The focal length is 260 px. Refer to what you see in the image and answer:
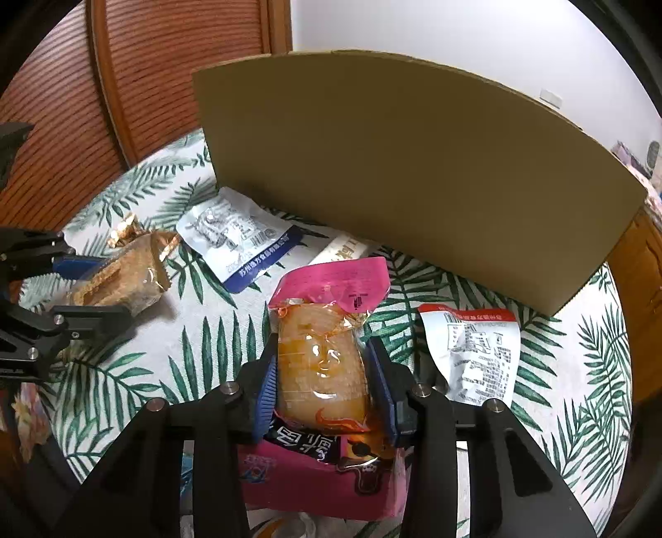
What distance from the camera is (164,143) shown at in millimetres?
600

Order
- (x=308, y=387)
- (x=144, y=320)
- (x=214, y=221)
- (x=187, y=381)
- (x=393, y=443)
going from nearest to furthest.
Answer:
(x=393, y=443)
(x=308, y=387)
(x=187, y=381)
(x=144, y=320)
(x=214, y=221)

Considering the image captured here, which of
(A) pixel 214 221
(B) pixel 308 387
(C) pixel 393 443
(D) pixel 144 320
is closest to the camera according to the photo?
(C) pixel 393 443

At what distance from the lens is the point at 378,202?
0.482 feet

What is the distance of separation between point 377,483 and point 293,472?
0.098ft

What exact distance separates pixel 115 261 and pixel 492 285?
0.25 metres

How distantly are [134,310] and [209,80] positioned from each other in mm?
164

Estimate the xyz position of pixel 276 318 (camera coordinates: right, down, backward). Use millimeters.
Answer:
(-25, 22, -129)

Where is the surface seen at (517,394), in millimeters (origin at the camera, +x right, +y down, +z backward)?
(109, 67, -101)

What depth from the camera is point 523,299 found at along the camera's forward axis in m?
0.13

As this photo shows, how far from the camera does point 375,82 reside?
9.5 cm

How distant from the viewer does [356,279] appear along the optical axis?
0.12 metres

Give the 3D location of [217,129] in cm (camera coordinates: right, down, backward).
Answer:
(-8.1, -11.1, -15.9)

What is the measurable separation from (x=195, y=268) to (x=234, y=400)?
11.5 centimetres

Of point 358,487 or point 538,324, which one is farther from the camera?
point 538,324

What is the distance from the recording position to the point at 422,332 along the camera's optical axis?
0.423ft

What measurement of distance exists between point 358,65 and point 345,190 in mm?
77

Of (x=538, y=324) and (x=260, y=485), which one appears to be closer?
(x=260, y=485)

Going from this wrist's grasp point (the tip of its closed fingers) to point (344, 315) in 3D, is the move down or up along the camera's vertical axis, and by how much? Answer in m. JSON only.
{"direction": "up", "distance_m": 0.019}

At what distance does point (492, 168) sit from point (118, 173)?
0.82 meters

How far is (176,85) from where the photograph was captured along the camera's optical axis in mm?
520

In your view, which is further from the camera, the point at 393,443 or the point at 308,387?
the point at 308,387

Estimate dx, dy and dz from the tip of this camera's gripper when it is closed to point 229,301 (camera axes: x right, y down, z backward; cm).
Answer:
(-5.6, -2.1, -1.3)

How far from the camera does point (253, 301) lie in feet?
0.47

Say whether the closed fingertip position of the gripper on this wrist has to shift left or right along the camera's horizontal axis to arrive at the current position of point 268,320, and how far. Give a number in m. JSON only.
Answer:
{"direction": "left", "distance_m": 0.031}

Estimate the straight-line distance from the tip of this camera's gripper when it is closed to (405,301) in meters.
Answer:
0.05

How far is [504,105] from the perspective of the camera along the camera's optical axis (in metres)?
0.07
